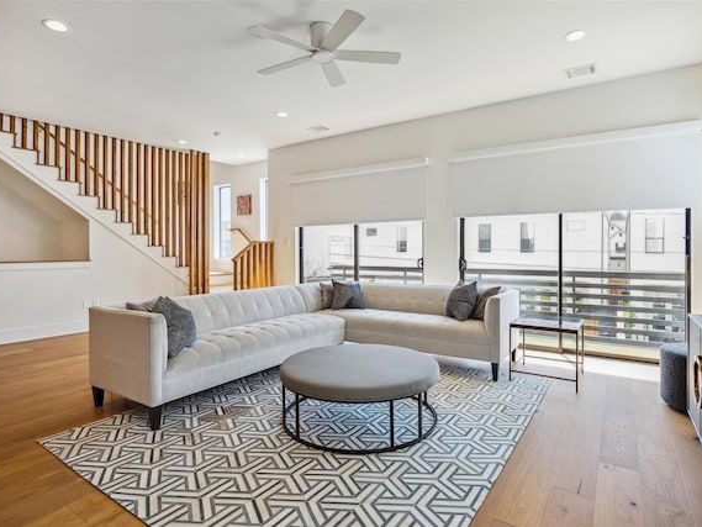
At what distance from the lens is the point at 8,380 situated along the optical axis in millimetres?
3687

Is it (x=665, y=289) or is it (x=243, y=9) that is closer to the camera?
(x=243, y=9)

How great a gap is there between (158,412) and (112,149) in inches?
201

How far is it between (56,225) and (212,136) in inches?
117

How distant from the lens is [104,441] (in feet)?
8.25

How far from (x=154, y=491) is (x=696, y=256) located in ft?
15.4

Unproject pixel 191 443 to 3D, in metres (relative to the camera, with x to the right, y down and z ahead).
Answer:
(-0.97, 1.10, 2.47)

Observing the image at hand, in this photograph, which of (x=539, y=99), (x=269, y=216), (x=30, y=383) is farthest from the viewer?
(x=269, y=216)

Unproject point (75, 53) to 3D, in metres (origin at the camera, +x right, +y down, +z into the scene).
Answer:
(-2.38, -1.82, 3.51)

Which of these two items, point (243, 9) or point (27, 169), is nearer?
point (243, 9)

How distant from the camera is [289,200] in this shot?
22.0ft

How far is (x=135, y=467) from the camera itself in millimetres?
2203

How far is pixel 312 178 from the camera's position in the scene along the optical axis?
20.7 feet

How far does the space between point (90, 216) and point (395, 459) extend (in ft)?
18.9

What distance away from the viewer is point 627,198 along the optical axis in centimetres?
396

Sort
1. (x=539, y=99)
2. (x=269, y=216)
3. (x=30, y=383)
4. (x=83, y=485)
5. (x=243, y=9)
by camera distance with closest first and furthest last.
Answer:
(x=83, y=485) < (x=243, y=9) < (x=30, y=383) < (x=539, y=99) < (x=269, y=216)

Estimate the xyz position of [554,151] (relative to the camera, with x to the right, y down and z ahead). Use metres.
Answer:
(2.24, -1.23, 4.34)

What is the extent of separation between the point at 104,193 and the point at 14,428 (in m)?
4.31

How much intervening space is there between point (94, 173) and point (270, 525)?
608cm

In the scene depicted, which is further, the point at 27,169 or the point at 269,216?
the point at 269,216

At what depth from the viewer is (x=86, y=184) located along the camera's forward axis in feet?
19.5

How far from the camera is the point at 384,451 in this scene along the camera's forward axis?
7.64ft

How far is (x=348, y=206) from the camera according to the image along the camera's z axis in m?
5.96
